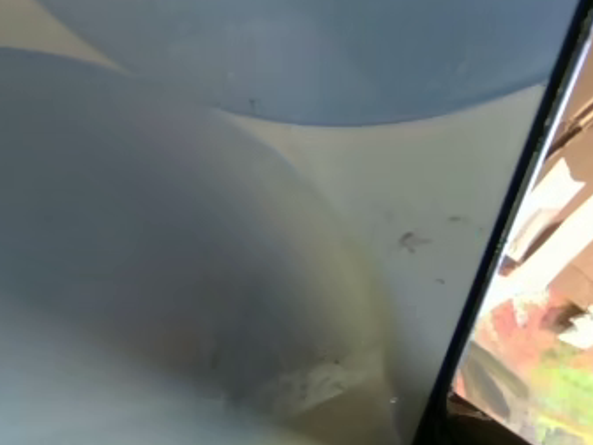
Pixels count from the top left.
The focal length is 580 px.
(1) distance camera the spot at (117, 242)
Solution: 6.7 centimeters
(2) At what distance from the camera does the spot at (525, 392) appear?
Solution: 111.5 centimeters
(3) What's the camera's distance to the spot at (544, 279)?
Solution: 99.2 centimeters
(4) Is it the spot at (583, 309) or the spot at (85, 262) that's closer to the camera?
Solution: The spot at (85, 262)
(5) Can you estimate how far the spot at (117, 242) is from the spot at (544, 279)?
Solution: 101.4 centimeters
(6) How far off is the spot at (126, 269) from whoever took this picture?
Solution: 6.9 centimeters
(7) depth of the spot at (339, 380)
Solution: 8.0 centimeters
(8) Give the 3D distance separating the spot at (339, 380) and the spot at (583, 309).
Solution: 102.6 centimeters
